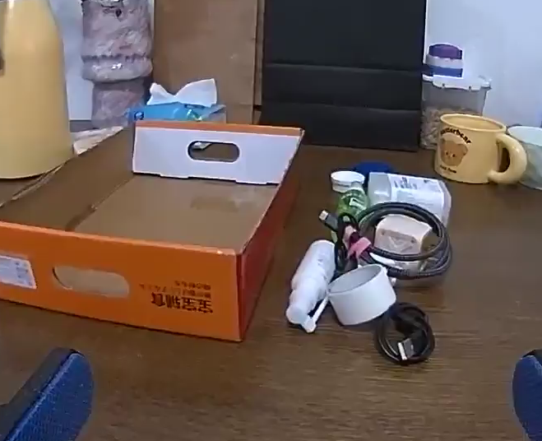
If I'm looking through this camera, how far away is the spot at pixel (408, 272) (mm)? The depth is 385 millimetres.
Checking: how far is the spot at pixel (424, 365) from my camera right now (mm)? Maybe 314 millimetres.
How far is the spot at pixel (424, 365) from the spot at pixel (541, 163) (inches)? I'd say 16.4 inches.
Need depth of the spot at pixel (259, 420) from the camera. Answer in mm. Its depth is about 275 millimetres.
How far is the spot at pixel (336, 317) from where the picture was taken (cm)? About 36.7 centimetres.
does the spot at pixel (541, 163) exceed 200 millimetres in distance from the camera Yes.
